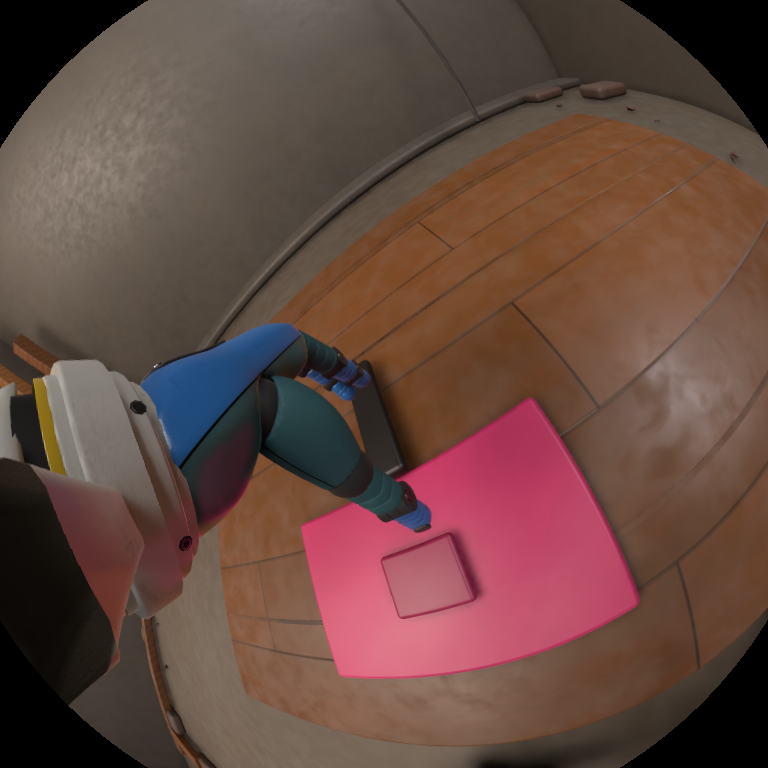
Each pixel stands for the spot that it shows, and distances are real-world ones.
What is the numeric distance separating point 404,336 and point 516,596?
286 millimetres

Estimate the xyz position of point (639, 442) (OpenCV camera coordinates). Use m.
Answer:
(0.187, 0.043, 0.133)

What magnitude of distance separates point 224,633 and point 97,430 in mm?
715

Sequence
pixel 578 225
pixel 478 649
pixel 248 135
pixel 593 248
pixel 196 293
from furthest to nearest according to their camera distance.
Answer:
pixel 196 293 > pixel 248 135 > pixel 578 225 > pixel 593 248 > pixel 478 649

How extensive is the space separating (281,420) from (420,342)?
0.791 feet

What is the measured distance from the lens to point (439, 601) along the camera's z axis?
0.15 meters

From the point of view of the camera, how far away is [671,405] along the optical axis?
12.3 cm

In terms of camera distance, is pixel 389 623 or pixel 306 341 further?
pixel 389 623

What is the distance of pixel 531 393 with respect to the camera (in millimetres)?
204

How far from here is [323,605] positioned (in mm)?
210

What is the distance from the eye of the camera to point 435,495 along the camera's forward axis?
0.21m

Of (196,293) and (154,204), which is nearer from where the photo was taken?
(154,204)

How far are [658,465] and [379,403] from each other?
0.846 feet

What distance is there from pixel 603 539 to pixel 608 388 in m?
0.11

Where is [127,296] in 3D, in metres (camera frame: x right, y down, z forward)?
(-1.384, -0.472, 0.944)

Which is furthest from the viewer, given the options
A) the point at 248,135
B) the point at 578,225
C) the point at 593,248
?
the point at 248,135

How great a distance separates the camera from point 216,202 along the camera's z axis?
83.5cm

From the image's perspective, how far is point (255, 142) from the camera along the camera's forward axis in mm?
698

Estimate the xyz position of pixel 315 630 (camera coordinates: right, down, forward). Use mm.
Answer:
(-77, 277, 209)

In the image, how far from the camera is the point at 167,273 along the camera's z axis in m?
0.97

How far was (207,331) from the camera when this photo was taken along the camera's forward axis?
4.268 feet

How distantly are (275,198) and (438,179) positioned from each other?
74.3 cm
